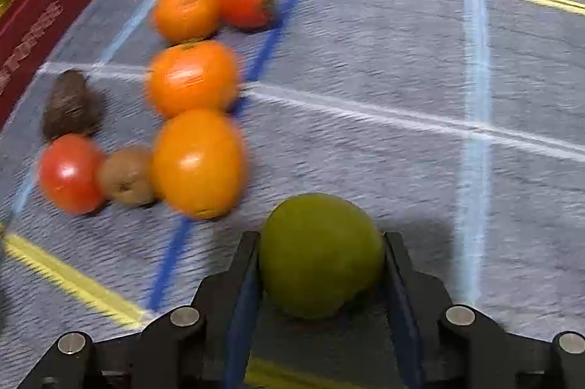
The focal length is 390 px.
<question>Which is nearer the left edge of the frame, the small brown fruit at pixel x=122, y=177 or the green fruit at pixel x=322, y=245?</question>
<answer>The small brown fruit</answer>
<question>Starting at the green fruit at pixel x=322, y=245 and applying the offset to the orange at pixel x=199, y=155 twice, on which side of the orange at pixel x=199, y=155 do you land, right or left?</question>
<answer>Left</answer>
<question>If the items were listed from top to bottom as they appear in the image, would the green fruit at pixel x=322, y=245 come before the red tomato at pixel x=70, y=163?</question>
<answer>No</answer>
<question>If detections are sorted by top-left-origin y in ascending order, which comes first, the red tomato at pixel x=70, y=163 or the green fruit at pixel x=322, y=245?</question>
<answer>The red tomato</answer>
<question>From the camera's view, which way should the red tomato at pixel x=70, y=163 be slid if it is meant to get closer to the orange at pixel x=199, y=155 sideways: left or right?</question>
<answer>Right</answer>
